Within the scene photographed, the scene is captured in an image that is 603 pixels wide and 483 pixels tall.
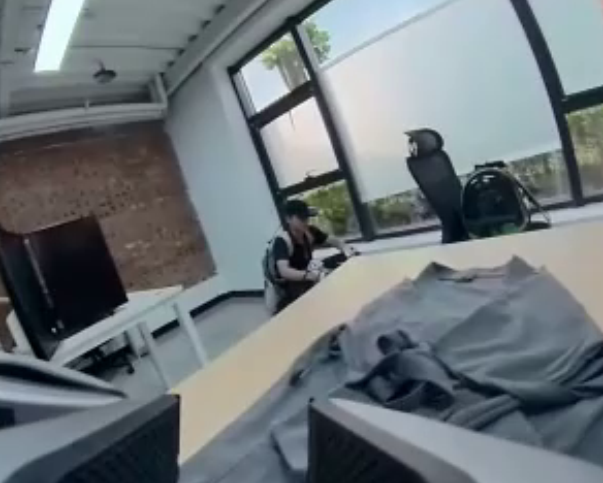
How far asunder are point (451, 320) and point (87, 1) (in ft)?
8.812

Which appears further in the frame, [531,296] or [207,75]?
[207,75]

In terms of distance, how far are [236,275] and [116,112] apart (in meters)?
2.284

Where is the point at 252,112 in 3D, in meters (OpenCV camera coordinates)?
(-0.480, -1.359, 3.102)

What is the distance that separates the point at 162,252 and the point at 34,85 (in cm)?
218.5

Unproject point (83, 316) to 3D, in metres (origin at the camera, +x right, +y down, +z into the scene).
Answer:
(-0.930, 0.329, 1.114)

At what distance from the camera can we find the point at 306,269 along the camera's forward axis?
2.196 metres

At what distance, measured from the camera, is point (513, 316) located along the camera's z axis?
379mm

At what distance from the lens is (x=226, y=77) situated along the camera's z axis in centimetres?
298.5

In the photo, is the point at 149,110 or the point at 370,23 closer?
the point at 370,23

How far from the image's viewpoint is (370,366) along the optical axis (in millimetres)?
398

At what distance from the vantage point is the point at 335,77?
8.328 ft

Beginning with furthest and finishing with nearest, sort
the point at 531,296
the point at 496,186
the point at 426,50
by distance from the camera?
the point at 426,50, the point at 496,186, the point at 531,296

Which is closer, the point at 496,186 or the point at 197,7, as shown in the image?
the point at 496,186

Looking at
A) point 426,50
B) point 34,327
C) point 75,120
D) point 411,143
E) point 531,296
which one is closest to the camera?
point 531,296

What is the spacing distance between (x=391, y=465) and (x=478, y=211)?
1.657 meters

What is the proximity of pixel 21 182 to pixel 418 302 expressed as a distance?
3.354 meters

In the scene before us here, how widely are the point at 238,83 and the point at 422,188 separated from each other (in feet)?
7.792

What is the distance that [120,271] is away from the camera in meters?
2.894

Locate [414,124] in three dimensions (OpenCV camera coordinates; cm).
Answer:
(88.2, -89.3, 232.1)

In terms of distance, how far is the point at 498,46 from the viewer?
1785mm

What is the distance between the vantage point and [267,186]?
322.0 centimetres

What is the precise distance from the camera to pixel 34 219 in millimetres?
2271
